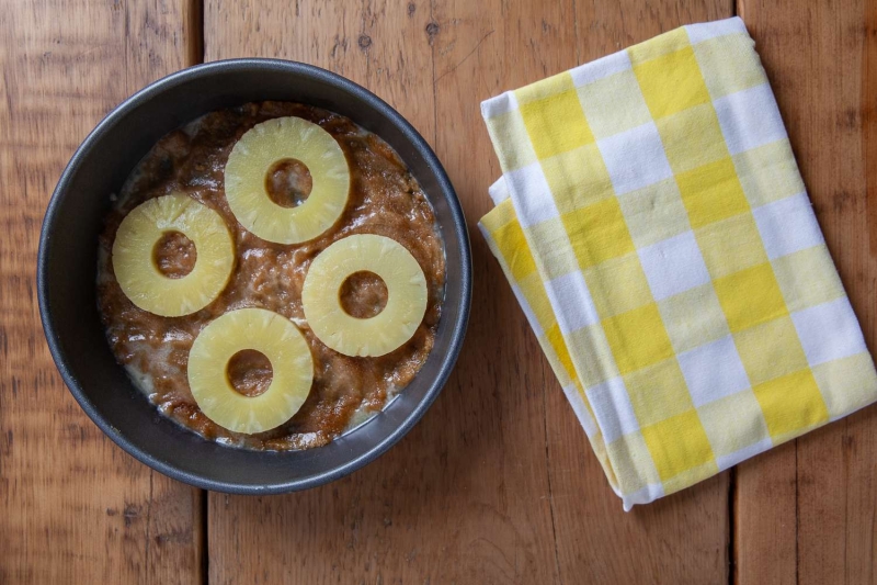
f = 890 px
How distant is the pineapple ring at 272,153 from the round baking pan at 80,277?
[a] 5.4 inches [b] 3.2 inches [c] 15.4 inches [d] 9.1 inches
a
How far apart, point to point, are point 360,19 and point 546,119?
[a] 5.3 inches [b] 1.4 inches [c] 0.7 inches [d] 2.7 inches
a
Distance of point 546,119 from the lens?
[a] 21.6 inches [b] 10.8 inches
a
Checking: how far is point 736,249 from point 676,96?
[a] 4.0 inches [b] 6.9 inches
a
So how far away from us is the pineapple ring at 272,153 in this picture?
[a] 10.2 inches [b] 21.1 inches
b
